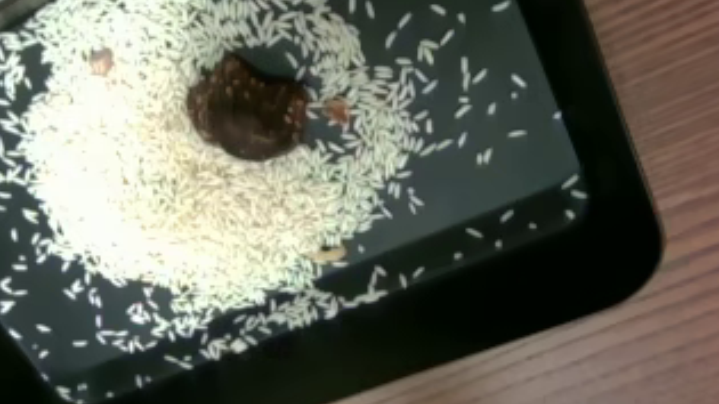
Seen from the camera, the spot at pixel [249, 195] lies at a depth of 11in.
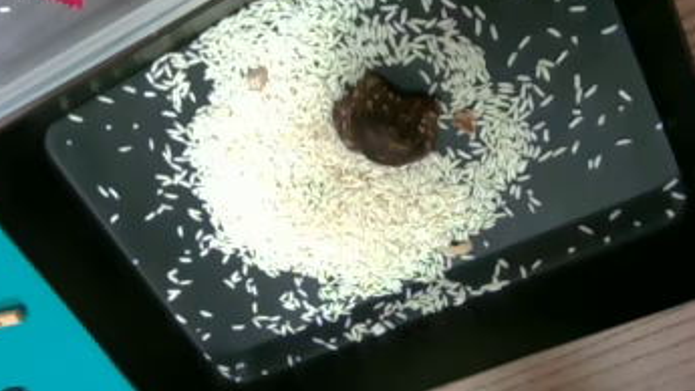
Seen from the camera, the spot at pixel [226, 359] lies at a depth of 14in.
